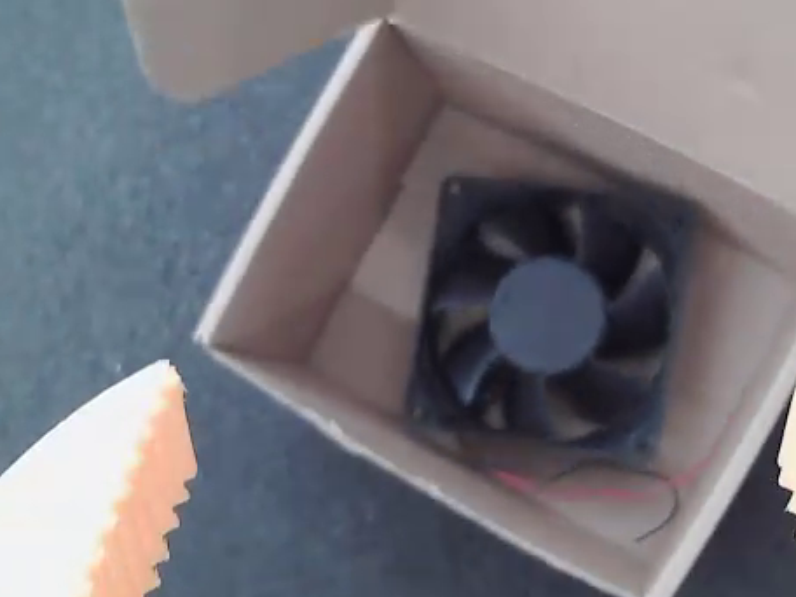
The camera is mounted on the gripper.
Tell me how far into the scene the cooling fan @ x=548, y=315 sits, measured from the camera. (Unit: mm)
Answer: approx. 340 mm
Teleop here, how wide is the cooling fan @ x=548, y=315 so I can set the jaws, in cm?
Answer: approx. 9.1 cm
